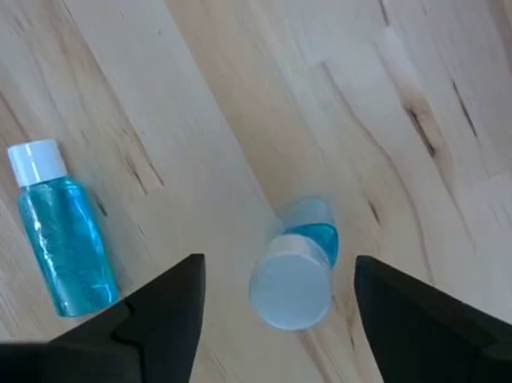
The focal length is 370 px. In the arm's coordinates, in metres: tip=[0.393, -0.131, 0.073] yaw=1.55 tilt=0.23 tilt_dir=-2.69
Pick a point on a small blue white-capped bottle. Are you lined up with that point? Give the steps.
Small blue white-capped bottle: at (293, 277)
Spot straight below the gripper: (280, 269)
Offset right in the image ~ 0.003 m
Offset up in the image ~ 0.001 m
Image right, in the arm's axes = (cos(yaw), sin(yaw)) = (cos(1.55), sin(1.55)) = (0.021, 1.000)
Image up, in the arm's axes = (-sin(yaw), cos(yaw)) = (-1.000, 0.021)
Move = offset right * image right + offset up * image up = 0.003 * (0.021, 1.000) + 0.001 * (-1.000, 0.021) = (-0.001, 0.003) m
New position = tip + move = (0.393, -0.131) + (-0.001, 0.003) = (0.392, -0.128) m
Distance to move = sqrt((-0.001)**2 + 0.003**2) = 0.003 m
Lined up (within 0.02 m)? 0.003 < 0.02, so yes
